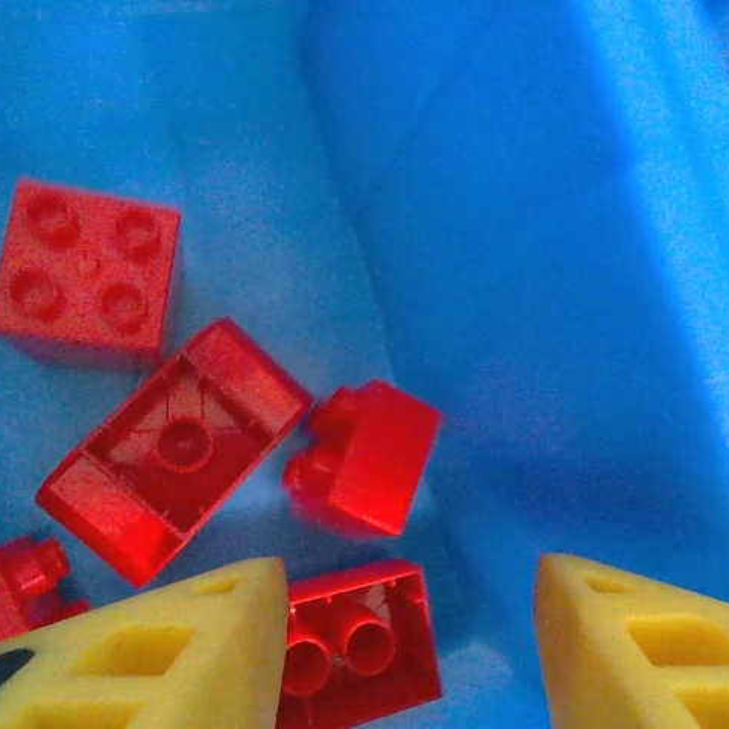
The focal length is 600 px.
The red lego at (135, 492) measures 3.0cm across.
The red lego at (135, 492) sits 12.5cm from the camera.
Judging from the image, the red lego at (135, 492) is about 5.5cm long.
